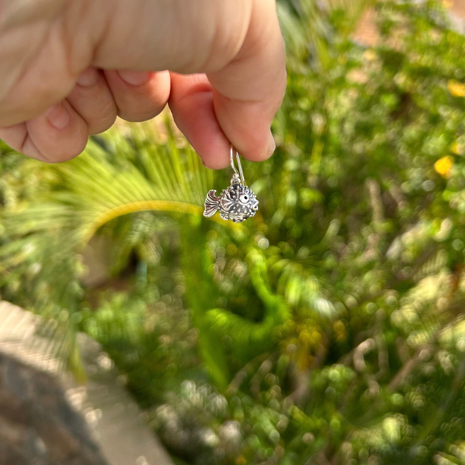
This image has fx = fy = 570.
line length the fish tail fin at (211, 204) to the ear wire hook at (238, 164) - 16 mm.
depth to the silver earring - 173 mm.
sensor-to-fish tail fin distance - 178 mm.
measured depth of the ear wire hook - 171 mm.
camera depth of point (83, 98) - 164 mm.
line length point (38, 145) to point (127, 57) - 45 mm.
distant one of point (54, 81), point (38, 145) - Point (38, 145).
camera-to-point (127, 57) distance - 137 mm.
